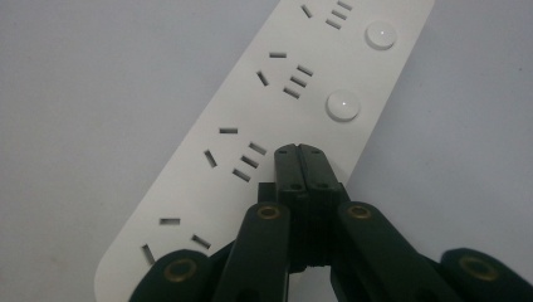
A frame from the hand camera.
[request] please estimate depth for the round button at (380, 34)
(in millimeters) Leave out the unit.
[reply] 129
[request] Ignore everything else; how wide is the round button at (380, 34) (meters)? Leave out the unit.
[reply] 0.015
